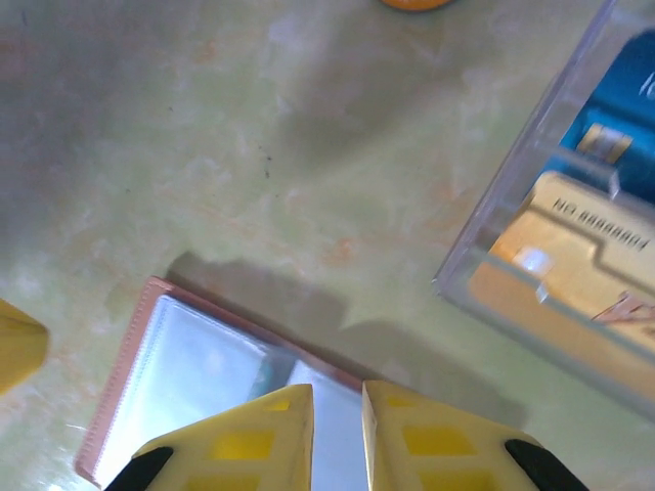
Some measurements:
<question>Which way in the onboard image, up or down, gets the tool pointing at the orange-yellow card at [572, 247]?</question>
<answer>Up</answer>
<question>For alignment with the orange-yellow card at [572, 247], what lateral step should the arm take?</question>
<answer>Right: 68 millimeters</answer>
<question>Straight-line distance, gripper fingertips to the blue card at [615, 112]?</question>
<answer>About 103 millimeters</answer>
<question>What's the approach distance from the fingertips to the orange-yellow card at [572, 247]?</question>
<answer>About 35 millimeters</answer>
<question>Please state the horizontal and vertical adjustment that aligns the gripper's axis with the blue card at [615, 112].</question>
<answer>Right: 73 millimeters, up: 61 millimeters</answer>
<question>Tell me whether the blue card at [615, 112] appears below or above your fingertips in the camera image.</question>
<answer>Above</answer>
